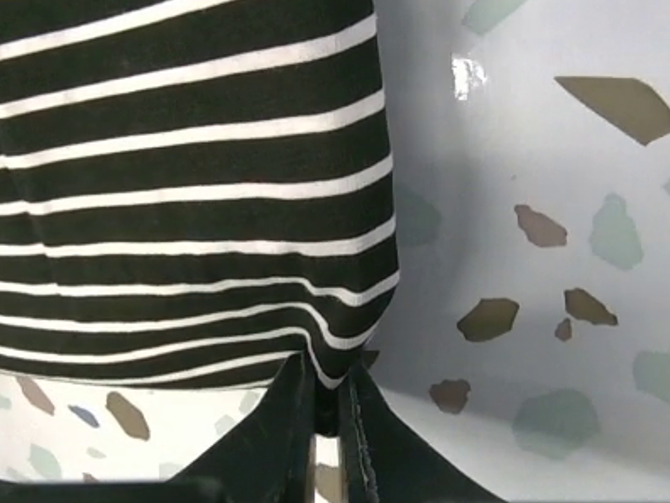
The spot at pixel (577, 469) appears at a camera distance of 0.138 metres.
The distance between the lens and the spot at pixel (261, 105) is 0.111 metres.
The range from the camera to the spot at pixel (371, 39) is 0.107 metres.
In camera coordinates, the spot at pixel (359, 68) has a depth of 0.107 metres.
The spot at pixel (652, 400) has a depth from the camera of 0.123 metres.
